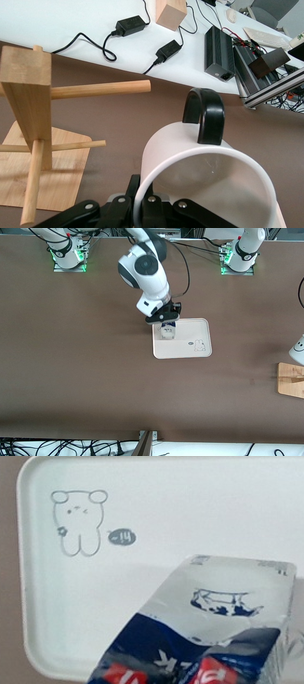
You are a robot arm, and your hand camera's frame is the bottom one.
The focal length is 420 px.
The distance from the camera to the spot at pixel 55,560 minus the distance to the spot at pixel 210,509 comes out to three inches.
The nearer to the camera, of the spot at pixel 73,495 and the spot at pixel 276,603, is the spot at pixel 276,603.
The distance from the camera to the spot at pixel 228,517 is fourteen inches.
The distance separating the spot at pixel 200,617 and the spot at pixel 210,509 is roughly eight inches.
